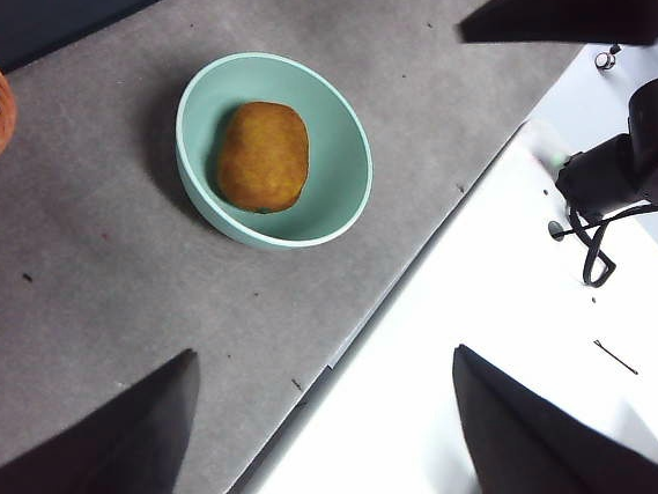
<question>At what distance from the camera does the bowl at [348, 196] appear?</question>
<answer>0.326 metres</answer>
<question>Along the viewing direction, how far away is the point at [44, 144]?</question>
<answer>0.289 metres</answer>
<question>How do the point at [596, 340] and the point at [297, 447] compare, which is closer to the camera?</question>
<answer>the point at [297, 447]</answer>
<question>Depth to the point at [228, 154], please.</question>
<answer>0.307 metres</answer>
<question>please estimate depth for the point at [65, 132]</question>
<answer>0.297 metres</answer>
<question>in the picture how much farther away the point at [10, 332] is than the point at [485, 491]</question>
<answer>0.153 metres</answer>
